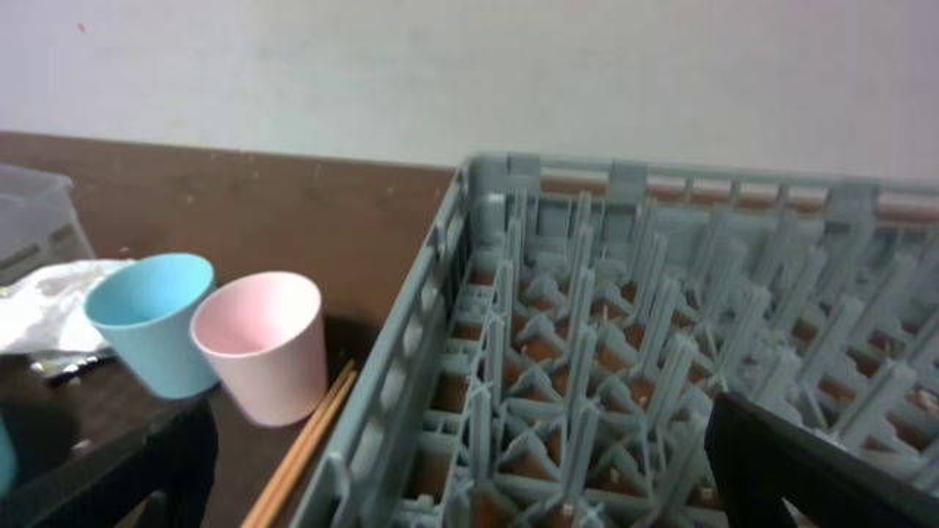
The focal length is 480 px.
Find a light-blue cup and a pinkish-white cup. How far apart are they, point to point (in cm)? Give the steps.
Light-blue cup: at (141, 305), depth ≈ 33.4 cm
Pinkish-white cup: at (256, 329), depth ≈ 32.9 cm
Difference in the image plane ≈ 8.5 cm
Depth difference = 33.4 - 32.9 = 0.5 cm
Distance = √(difference in the image plane² + depth difference²) = √(8.5² + 0.5²) = 8.5 cm
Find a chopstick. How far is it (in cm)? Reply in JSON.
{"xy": [272, 499], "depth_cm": 27.9}
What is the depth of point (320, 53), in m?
0.60
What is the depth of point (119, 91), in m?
0.70
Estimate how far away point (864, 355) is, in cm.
35.1
